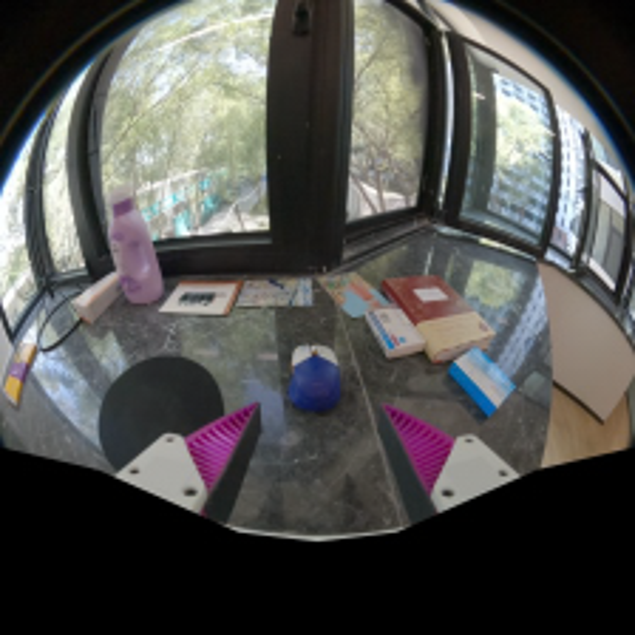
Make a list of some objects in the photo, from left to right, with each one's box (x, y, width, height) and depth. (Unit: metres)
- black round mat: [99, 357, 125, 114]; 0.291 m
- pink plastic bottle: [108, 184, 56, 119]; 0.379 m
- colorful paper map: [235, 278, 77, 28]; 0.510 m
- blue computer mouse: [289, 346, 51, 65]; 0.298 m
- colorful paper map: [318, 272, 70, 46]; 0.519 m
- blue and white box: [366, 306, 59, 51]; 0.396 m
- dark red book: [380, 275, 116, 88]; 0.384 m
- blue and white box: [448, 349, 68, 68]; 0.295 m

